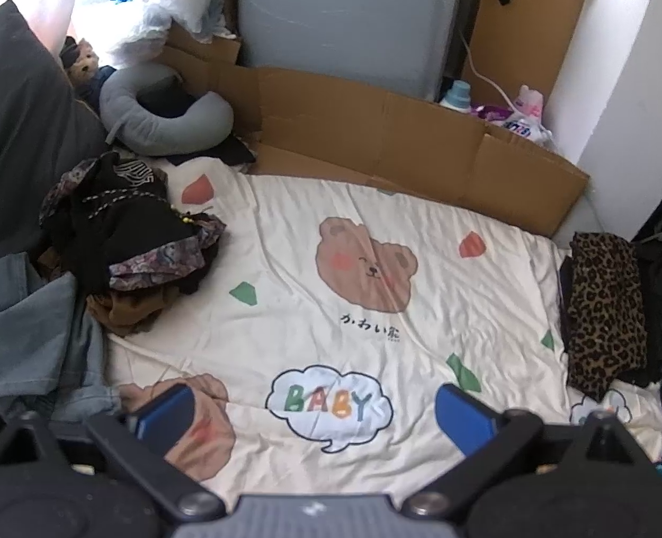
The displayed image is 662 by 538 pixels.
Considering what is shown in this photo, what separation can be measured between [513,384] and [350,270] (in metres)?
0.332

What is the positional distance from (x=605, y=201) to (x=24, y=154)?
1078mm

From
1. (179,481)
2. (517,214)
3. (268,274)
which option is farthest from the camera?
(517,214)

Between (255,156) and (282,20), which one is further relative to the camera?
(255,156)

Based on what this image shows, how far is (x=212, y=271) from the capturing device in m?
0.622

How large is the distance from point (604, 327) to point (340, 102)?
0.683 meters

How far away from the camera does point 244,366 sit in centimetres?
52.6

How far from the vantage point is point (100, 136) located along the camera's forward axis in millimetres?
615

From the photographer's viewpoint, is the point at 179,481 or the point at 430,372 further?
the point at 430,372

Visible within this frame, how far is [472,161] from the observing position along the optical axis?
27.94 inches

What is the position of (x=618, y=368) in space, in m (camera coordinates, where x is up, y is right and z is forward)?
(-0.167, 0.517, 0.529)

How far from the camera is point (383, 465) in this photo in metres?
0.454

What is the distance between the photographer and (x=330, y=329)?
0.575 m

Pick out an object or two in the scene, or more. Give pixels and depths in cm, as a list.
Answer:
- crumpled grey-blue garment (0, 330): 36.1 cm

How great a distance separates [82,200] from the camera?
518mm

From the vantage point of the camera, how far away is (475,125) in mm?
654

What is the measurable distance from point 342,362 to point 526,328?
33.4cm

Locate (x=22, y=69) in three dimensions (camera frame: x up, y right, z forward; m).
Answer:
(0.338, -0.494, 0.411)
